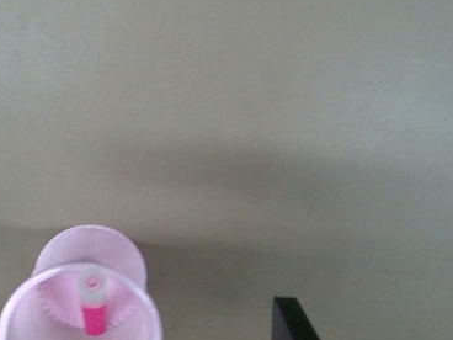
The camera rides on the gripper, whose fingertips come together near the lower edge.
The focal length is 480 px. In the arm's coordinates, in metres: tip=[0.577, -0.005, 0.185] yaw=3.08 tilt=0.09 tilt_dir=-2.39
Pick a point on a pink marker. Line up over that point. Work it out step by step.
Pink marker: at (91, 279)
Going straight down, the gripper lands at: (132, 224)
Error right in the picture ≈ -0.021 m
Error up in the picture ≈ -0.008 m
Picture right, in the arm's axes = (cos(yaw), sin(yaw)) = (cos(3.08), sin(3.08)) = (-0.998, 0.062)
Picture up, in the arm's axes = (-sin(yaw), cos(yaw)) = (-0.062, -0.998)
Move = error right * picture right + error up * picture up = -0.021 * (-0.998, 0.062) + (-0.008) * (-0.062, -0.998) = (0.021, 0.007) m
New position = tip + move = (0.577, -0.005) + (0.021, 0.007) = (0.598, 0.002) m
Distance to move = sqrt(0.021^2 + 0.007^2) = 0.022 m
Lined up already (within 0.02 m)? 0.022 >= 0.02, so no
